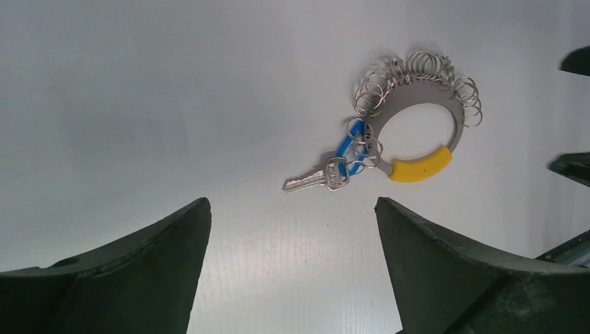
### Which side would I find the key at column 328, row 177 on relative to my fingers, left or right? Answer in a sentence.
Relative to my fingers, the key at column 328, row 177 is on my right.

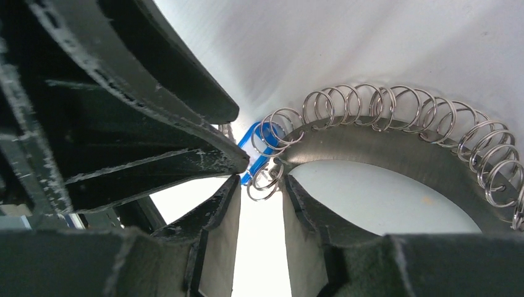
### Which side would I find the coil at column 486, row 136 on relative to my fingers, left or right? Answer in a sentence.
Relative to my fingers, the coil at column 486, row 136 is on my right.

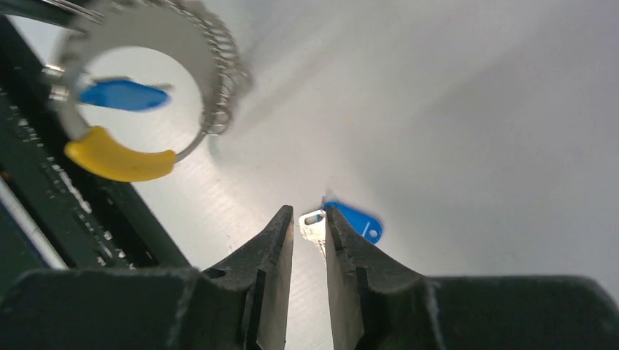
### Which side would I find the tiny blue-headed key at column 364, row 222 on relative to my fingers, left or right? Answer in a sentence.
Relative to my fingers, the tiny blue-headed key at column 364, row 222 is on my right.

